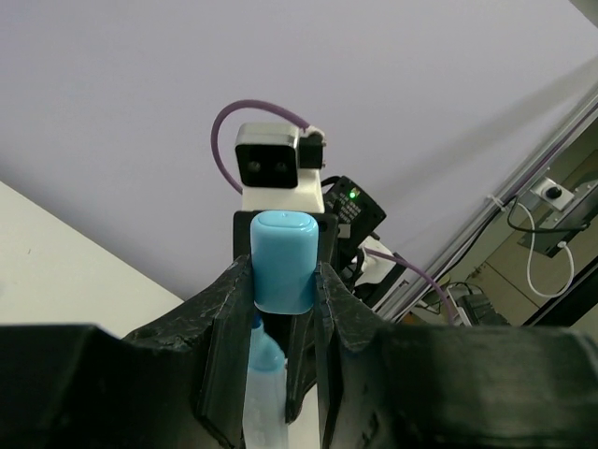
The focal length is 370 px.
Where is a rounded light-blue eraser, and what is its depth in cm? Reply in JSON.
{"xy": [283, 234], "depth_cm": 12.9}
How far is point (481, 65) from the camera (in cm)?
63.5
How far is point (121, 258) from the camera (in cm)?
78.2
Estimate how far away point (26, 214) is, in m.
0.67
